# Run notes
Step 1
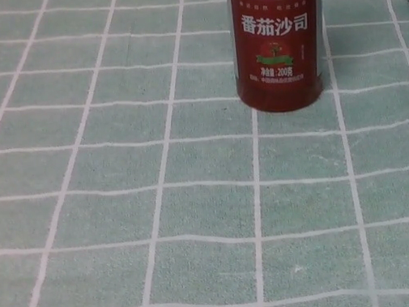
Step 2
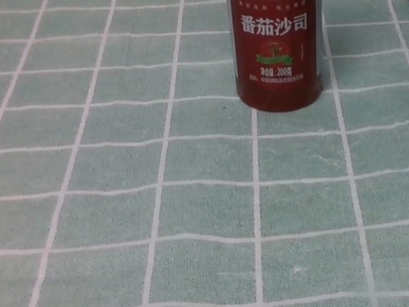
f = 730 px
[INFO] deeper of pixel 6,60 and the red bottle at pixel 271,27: pixel 6,60
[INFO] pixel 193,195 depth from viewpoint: 36 cm
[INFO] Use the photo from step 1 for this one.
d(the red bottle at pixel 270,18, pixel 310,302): 15 cm
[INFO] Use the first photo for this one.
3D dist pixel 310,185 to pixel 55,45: 22 cm
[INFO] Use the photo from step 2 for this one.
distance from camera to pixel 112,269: 33 cm
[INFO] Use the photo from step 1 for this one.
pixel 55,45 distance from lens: 49 cm
